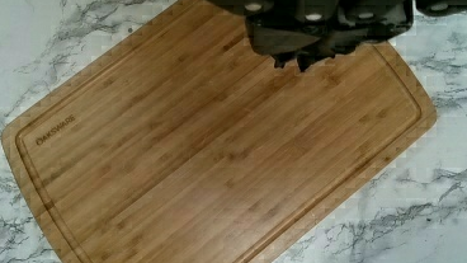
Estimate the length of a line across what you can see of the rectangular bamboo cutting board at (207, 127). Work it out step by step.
Real size ≈ 29.6 cm
Endpoints: (137, 30), (292, 243)
Apparent size = √((292 - 137)² + (243 - 30)²) = 263 px
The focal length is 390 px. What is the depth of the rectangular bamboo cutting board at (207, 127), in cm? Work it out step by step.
Depth = focal length × real size / apparent size = 390 × 29.6 / 263 = 43.9 cm
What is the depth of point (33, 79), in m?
0.47
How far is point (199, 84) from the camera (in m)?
0.44
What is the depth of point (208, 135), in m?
0.43
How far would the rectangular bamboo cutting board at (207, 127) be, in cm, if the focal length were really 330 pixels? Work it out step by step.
Depth = focal length × real size / apparent size = 330 × 29.6 / 263 = 37.1 cm
